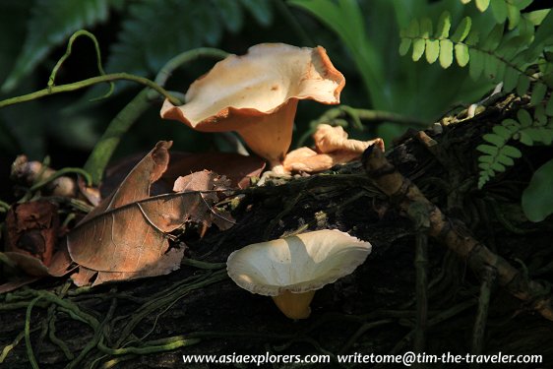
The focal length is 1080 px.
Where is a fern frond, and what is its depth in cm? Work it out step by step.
Pixel: (488, 51)
Endpoints: (401, 35), (551, 61)
Span in the image = sqrt((551 - 401)**2 + (61 - 35)**2) = 152 px
True span ~ 5.5 cm
Depth = focal length * true span / span in the image = 1080 * 5.5 / 152 = 39.1 cm
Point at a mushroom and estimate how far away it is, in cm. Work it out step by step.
Pixel: (259, 94)
Endpoints: (162, 116), (339, 73)
Span in the image = sqrt((339 - 162)**2 + (116 - 73)**2) = 182 px
True span ~ 7.5 cm
Depth = focal length * true span / span in the image = 1080 * 7.5 / 182 = 44.5 cm
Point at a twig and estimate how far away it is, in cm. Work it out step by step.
Pixel: (482, 310)
Endpoints: (473, 366), (489, 266)
Span in the image = sqrt((489 - 473)**2 + (366 - 266)**2) = 101 px
True span ~ 3.4 cm
Depth = focal length * true span / span in the image = 1080 * 3.4 / 101 = 36.4 cm
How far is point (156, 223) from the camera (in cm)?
42.1
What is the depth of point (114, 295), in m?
0.413
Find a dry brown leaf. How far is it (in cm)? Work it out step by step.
Pixel: (136, 226)
Endpoints: (73, 279), (199, 193)
Span in the image = sqrt((199 - 73)**2 + (279 - 193)**2) = 153 px
True span ~ 6.0 cm
Depth = focal length * true span / span in the image = 1080 * 6.0 / 153 = 42.4 cm
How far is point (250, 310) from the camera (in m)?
0.393
